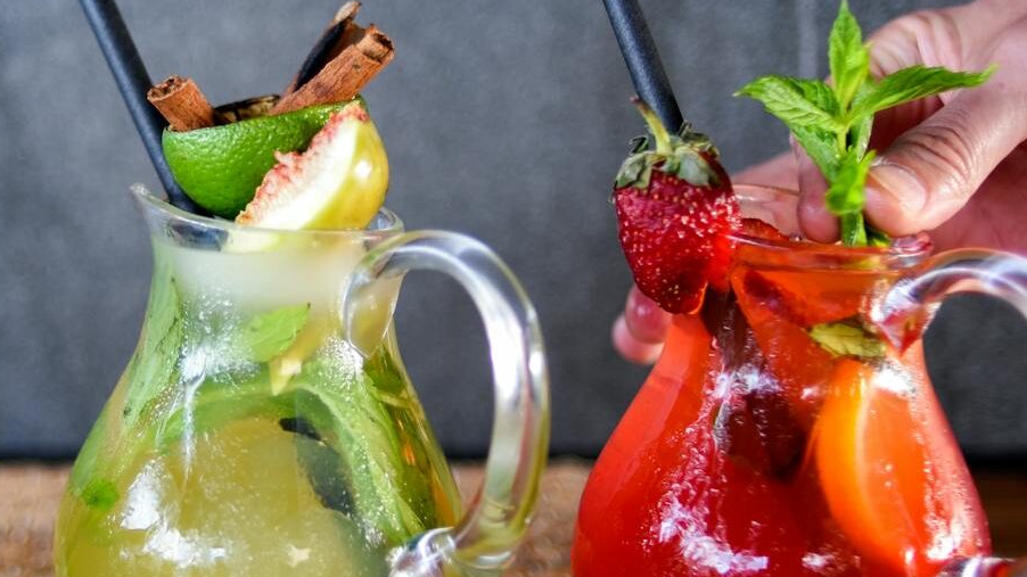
The estimated width of the orange slice in drink at (879, 467) is 3 centimetres.
In the real scene, the black drinking straw at (126, 71) and the orange slice in drink at (879, 467) are separated by 23 centimetres, point to point.
The camera is separated from the orange slice in drink at (879, 467) by 64 centimetres.
